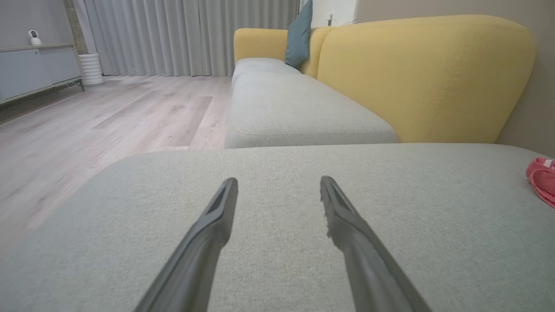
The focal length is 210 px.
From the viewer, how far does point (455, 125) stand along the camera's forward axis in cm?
61.8

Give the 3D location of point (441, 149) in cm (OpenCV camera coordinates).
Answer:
(36.5, -3.5, 46.2)

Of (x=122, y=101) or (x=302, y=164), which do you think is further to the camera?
(x=122, y=101)

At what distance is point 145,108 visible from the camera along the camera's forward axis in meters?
1.863

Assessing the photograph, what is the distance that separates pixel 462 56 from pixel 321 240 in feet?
2.139

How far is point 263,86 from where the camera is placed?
1019 mm

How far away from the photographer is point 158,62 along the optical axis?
3274 millimetres

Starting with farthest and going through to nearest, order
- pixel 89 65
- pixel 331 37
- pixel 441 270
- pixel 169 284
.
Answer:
pixel 89 65 > pixel 331 37 > pixel 441 270 > pixel 169 284

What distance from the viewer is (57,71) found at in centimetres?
196.5

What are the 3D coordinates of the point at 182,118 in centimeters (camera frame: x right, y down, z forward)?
(-74.9, -37.5, 166.5)

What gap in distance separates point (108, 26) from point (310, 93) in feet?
12.150

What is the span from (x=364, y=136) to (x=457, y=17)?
1.386ft

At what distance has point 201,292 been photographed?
6.1 cm

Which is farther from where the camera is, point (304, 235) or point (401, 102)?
point (401, 102)

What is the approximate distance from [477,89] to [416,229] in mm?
576

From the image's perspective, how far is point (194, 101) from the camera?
2.106 metres

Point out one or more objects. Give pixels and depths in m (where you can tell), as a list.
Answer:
- teal pillow (299, 36): 1.697 m
- garment (541, 180)

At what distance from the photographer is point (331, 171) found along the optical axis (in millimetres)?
359
